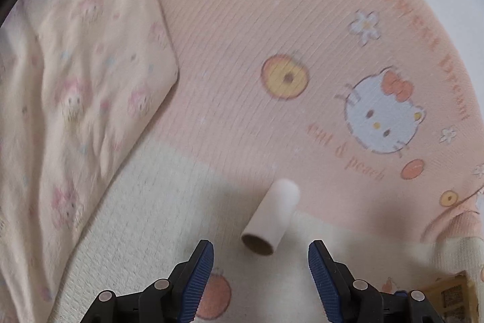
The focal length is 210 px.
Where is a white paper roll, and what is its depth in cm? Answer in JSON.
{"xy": [267, 226], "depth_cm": 22.7}
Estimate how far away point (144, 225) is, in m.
0.19
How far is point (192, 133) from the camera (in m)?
0.26
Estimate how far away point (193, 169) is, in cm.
25.0
